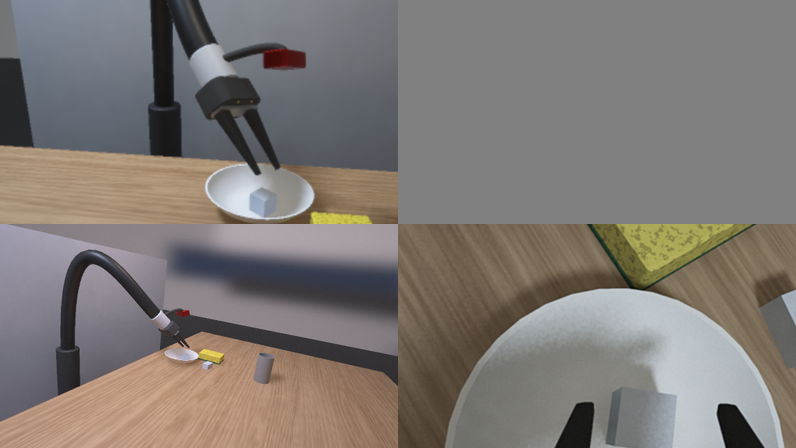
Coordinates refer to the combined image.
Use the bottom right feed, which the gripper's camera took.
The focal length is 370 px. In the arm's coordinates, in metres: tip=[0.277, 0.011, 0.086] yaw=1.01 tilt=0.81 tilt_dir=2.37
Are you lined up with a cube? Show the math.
Cube: pixel (642, 420)
Going straight down, the gripper lands at: (634, 412)
Error right in the image ≈ 0.004 m
Error up in the image ≈ -0.004 m
Image right, in the arm's axes = (cos(yaw), sin(yaw)) = (cos(1.01), sin(1.01)) = (0.532, 0.847)
Image up, in the arm's axes = (-sin(yaw), cos(yaw)) = (-0.847, 0.532)
Move = error right × image right + error up × image up = 0.004 × (0.532, 0.847) + (-0.004) × (-0.847, 0.532) = (0.006, 0.001) m
Goal = tip + move = (0.277, 0.011) + (0.006, 0.001) = (0.283, 0.012) m
Distance to move = √(0.006² + 0.001²) = 0.006 m
Lined up (within 0.02 m)? 0.006 < 0.02, so yes
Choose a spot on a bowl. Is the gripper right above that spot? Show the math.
Bowl: pixel (590, 367)
Going straight down, the gripper lands at: (634, 412)
Error right in the image ≈ -0.019 m
Error up in the image ≈ 0.025 m
Image right, in the arm's axes = (cos(yaw), sin(yaw)) = (cos(1.01), sin(1.01)) = (0.532, 0.847)
Image up, in the arm's axes = (-sin(yaw), cos(yaw)) = (-0.847, 0.532)
Move = error right × image right + error up × image up = -0.019 × (0.532, 0.847) + 0.025 × (-0.847, 0.532) = (-0.031, -0.003) m
Goal = tip + move = (0.277, 0.011) + (-0.031, -0.003) = (0.246, 0.008) m
Distance to move = √((-0.031)² + (-0.003)²) = 0.031 m
Lined up (within 0.02 m)? 0.031 ≥ 0.02, so no
